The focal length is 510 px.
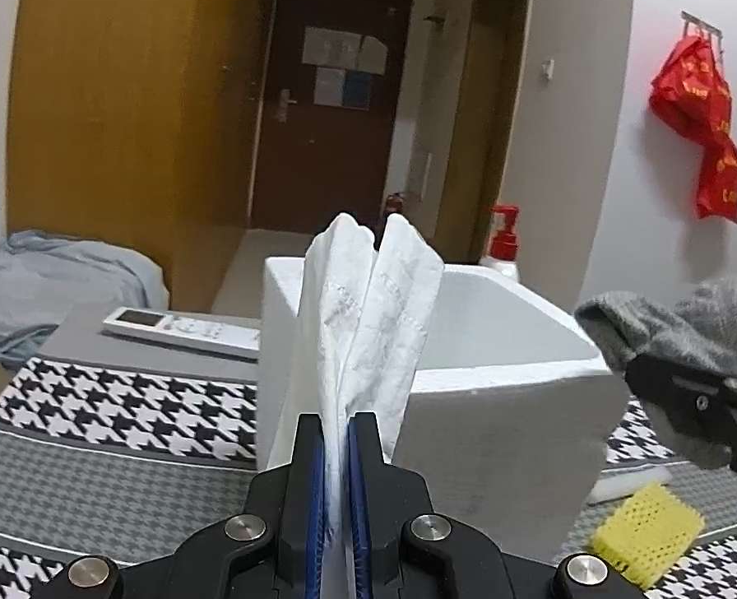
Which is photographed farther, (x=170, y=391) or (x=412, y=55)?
(x=412, y=55)

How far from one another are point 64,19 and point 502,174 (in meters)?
1.854

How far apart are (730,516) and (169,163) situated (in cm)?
146.5

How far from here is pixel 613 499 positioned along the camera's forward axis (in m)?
0.380

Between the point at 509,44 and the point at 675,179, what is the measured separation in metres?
1.315

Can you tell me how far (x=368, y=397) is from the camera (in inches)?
4.96

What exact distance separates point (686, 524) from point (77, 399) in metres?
0.539

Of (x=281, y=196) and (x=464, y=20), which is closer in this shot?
(x=464, y=20)

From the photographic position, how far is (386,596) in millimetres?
68

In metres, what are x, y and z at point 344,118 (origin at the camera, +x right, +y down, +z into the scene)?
(-0.176, -1.398, 3.753)

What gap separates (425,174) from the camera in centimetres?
342.6

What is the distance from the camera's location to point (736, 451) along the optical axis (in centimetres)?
11.9

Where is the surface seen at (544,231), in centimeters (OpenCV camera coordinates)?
(65.4, -24.8, 178.4)

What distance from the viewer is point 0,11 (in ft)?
3.220

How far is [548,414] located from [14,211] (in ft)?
5.411

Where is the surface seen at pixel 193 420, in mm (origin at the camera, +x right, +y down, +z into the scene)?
(-149, 104, 407)

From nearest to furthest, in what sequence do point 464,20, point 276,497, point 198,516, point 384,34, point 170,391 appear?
1. point 276,497
2. point 198,516
3. point 170,391
4. point 464,20
5. point 384,34

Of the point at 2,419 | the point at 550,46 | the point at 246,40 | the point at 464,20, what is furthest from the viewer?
the point at 464,20

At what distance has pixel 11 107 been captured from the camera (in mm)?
1184

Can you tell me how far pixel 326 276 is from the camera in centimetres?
14.4

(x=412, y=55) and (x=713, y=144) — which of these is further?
(x=412, y=55)

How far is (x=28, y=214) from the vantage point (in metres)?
1.317

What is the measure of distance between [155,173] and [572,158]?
53.39 inches
